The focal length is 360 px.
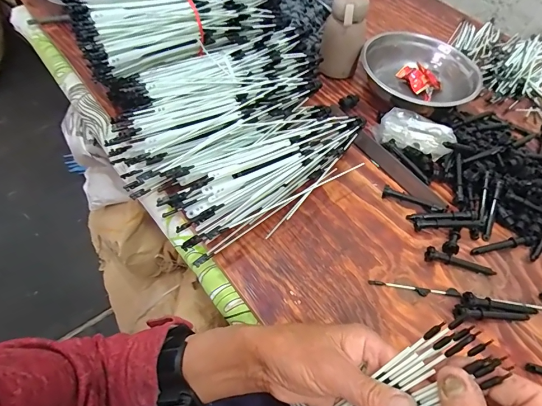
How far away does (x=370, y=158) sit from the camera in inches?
24.40

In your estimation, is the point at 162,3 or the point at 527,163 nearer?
the point at 162,3

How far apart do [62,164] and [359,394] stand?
171.3 cm

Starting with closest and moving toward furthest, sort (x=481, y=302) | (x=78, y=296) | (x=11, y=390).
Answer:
(x=11, y=390)
(x=481, y=302)
(x=78, y=296)

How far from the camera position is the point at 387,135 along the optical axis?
2.062ft

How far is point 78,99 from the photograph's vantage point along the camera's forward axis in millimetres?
723

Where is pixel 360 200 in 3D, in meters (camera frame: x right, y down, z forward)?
(0.140, -0.004, 0.567)

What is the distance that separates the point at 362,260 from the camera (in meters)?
0.504

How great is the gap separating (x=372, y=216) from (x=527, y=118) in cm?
42.7

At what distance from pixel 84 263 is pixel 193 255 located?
3.320 ft

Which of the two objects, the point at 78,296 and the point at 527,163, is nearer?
the point at 527,163

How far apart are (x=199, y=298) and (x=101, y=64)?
440 mm

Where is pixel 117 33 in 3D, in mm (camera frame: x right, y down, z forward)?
(-219, -243, 519)

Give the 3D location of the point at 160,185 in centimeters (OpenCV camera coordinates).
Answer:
(-16.6, -2.7, 54.7)

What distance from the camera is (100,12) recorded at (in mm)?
510

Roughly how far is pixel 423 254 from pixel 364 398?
319 mm

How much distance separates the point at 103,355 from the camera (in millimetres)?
358

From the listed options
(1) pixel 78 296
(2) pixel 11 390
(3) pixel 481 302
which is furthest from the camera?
(1) pixel 78 296

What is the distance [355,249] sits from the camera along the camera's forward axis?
20.25 inches

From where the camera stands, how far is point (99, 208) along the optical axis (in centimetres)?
105.0

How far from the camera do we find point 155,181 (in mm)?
541

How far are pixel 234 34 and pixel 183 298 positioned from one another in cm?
50.0
